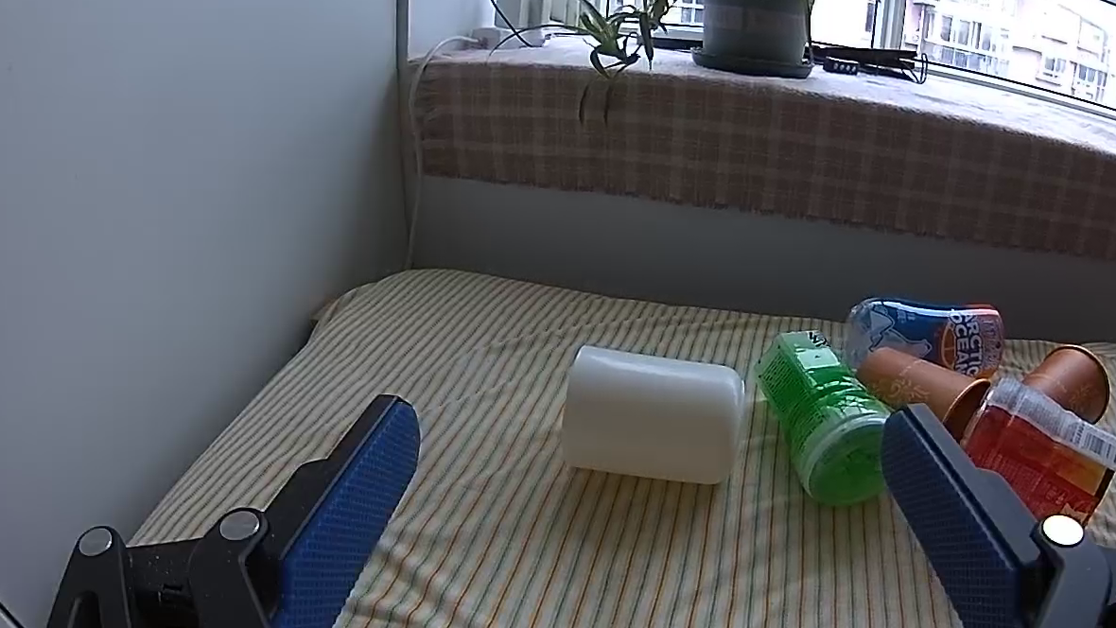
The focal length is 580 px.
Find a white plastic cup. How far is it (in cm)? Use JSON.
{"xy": [639, 414], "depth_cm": 30.0}
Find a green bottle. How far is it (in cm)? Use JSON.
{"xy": [828, 414], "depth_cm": 30.1}
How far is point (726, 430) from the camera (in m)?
0.297
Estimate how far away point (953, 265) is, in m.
0.572
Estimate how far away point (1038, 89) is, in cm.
116.0
